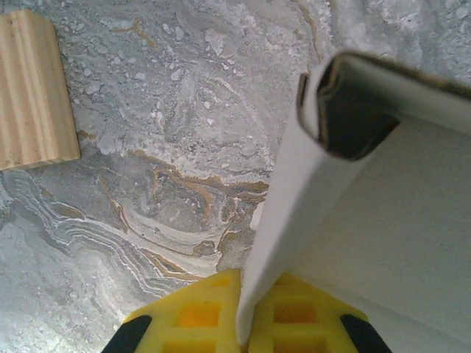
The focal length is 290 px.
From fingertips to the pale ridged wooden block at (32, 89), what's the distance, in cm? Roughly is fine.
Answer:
11
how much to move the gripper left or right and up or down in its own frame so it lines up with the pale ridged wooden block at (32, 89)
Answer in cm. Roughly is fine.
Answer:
left 8 / up 5
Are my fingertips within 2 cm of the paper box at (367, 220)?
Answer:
No
